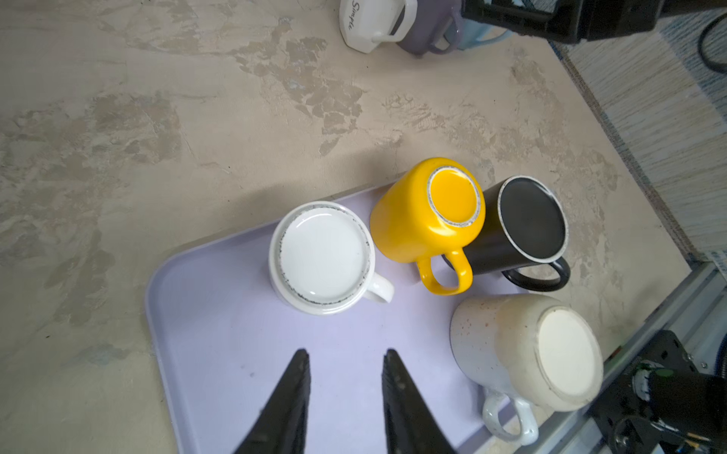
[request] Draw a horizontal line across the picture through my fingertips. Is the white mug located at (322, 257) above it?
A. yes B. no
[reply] A
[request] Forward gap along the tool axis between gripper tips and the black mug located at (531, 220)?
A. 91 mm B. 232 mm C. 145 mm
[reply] C
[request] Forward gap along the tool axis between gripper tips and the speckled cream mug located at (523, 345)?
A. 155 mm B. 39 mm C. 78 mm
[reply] C
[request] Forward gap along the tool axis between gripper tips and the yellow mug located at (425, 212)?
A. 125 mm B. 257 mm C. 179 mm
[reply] A
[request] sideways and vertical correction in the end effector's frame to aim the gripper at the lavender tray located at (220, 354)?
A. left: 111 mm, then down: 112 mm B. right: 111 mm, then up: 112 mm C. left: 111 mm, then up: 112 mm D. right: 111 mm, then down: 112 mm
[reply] A
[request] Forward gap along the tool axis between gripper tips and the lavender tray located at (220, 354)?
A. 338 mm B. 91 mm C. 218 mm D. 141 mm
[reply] B
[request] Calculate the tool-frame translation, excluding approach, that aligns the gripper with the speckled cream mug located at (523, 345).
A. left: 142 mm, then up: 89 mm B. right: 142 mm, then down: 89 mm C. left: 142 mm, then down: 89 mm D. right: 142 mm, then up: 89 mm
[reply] B
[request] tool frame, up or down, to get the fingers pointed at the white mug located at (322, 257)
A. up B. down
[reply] B
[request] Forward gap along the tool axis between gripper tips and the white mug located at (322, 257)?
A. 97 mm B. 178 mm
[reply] A
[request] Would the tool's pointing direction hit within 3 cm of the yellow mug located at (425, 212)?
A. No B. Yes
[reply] A
